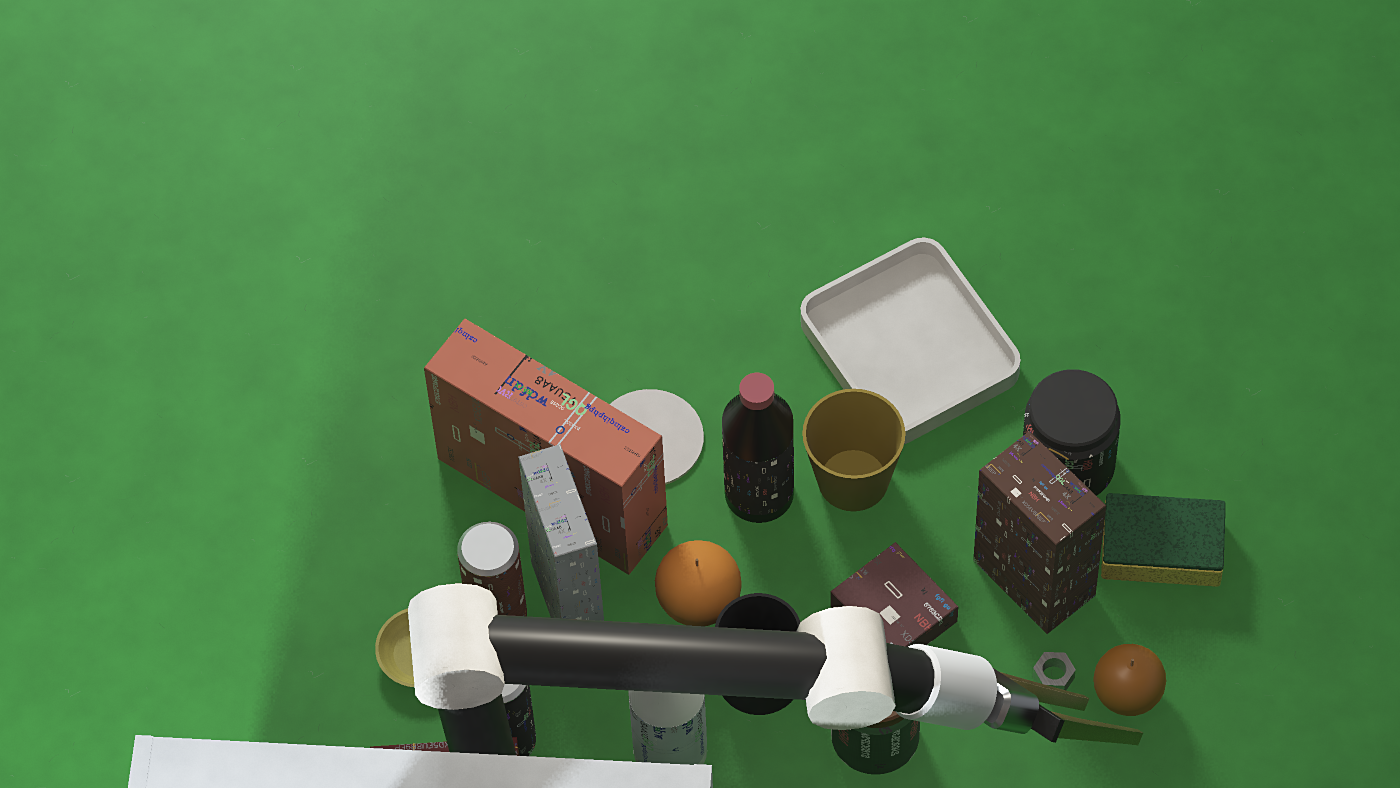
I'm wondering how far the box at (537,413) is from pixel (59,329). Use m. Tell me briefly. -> Roughly 0.52 meters.
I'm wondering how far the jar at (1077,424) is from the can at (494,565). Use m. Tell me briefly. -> Roughly 0.53 meters.
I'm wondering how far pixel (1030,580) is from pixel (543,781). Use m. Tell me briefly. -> Roughly 0.67 meters.
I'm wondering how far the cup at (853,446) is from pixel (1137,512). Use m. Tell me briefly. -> Roughly 0.26 meters.
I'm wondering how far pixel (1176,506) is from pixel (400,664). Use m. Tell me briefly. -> Roughly 0.70 meters.
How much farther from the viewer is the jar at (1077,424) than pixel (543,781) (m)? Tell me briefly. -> Just about 0.55 meters.
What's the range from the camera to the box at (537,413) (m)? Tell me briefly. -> Depth: 3.83 meters.
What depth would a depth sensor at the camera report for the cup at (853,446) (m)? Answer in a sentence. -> It's roughly 3.98 meters from the lens.
